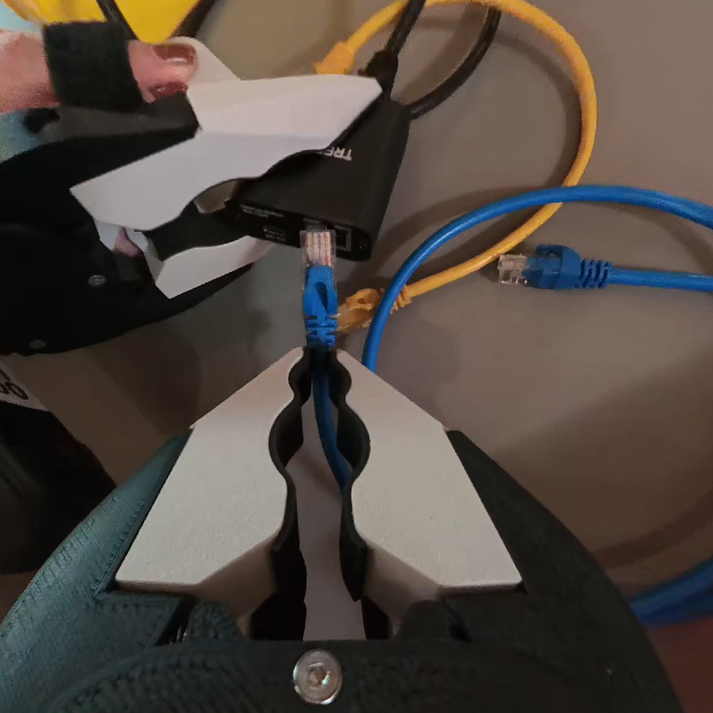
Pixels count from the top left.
**Question:** Pixel <415, 306> to pixel <101, 34>, how far? I need it in metres. Roughly is fine.
**Answer:** roughly 0.14 m

**Question:** What's the range from the camera to pixel <467, 268>? I need it in metres. Roughly is fine.
**Answer:** roughly 0.18 m

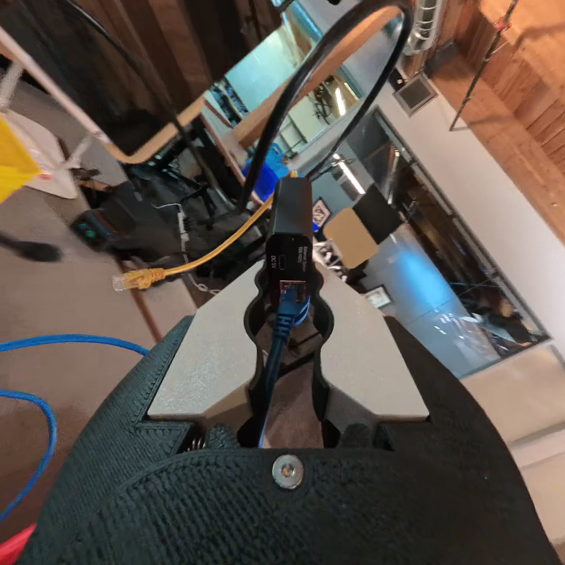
**Question:** The black switch seen at <290, 230> to the blue plug seen at <290, 307>, how far? I need it in metres. Roughly is fine.
**Answer:** roughly 0.04 m

**Question:** What's the range from the camera to the blue plug seen at <290, 307>? I need it in metres. Roughly is fine.
**Answer:** roughly 0.13 m

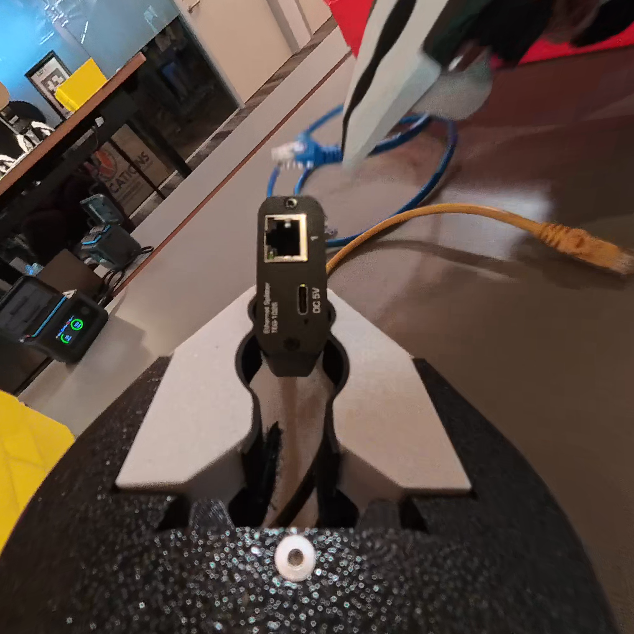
**Question:** Pixel <261, 311> to pixel <600, 87>, how far? I need it in metres. Roughly is fine.
**Answer:** roughly 0.28 m

**Question:** What's the range from the camera to pixel <397, 397>? I need it in metres. Roughly is fine.
**Answer:** roughly 0.08 m

